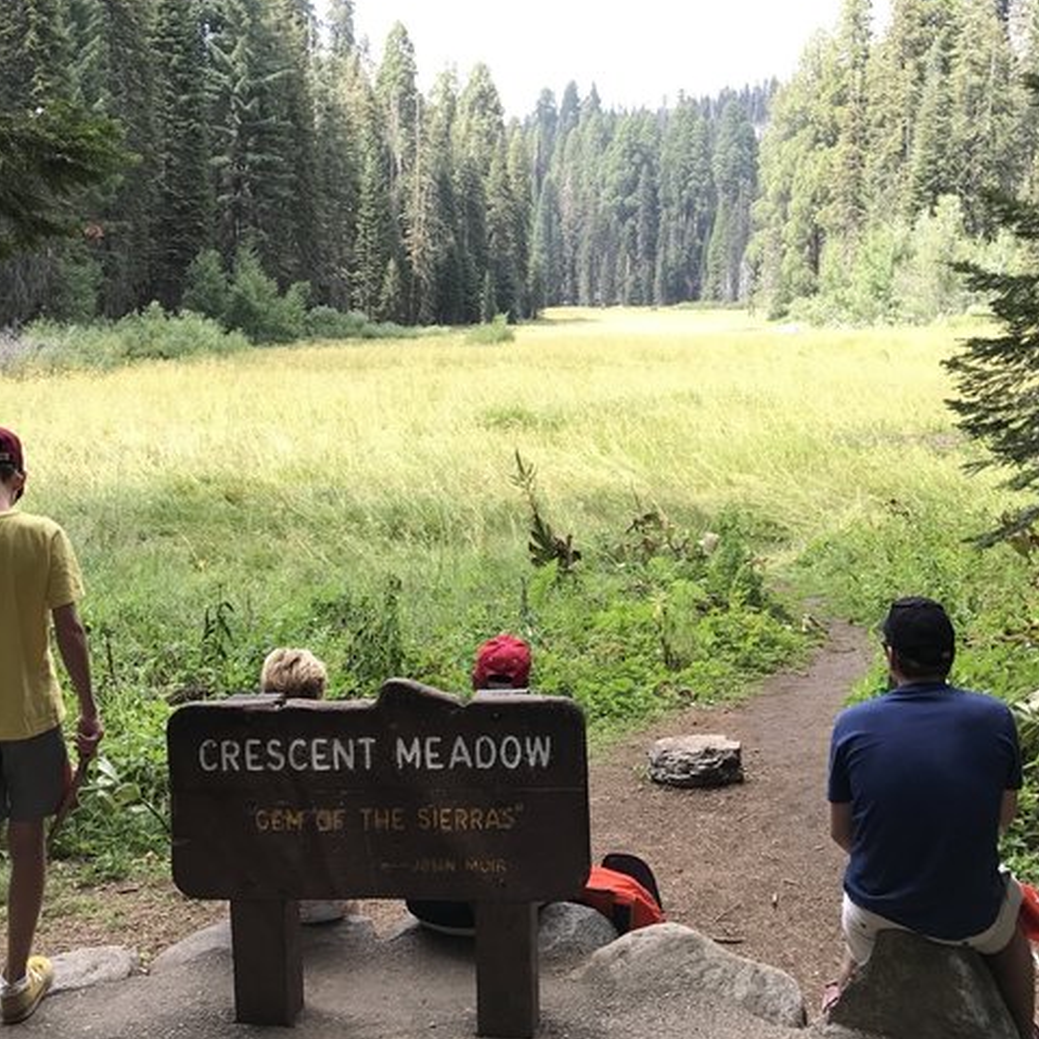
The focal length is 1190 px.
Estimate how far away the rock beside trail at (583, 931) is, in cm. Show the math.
Endpoints: (538, 935), (617, 935)
True span ≈ 26.8 cm
Span in pixels = 617 − 538 = 79 px
Depth = focal length × true span / span in pixels = 1190 × 26.8 / 79 = 403.7 cm
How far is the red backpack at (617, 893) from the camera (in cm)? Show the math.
Endpoints: (580, 896), (660, 896)
True span ≈ 28.4 cm
Span in pixels = 660 − 580 = 80 px
Depth = focal length × true span / span in pixels = 1190 × 28.4 / 80 = 422.4 cm
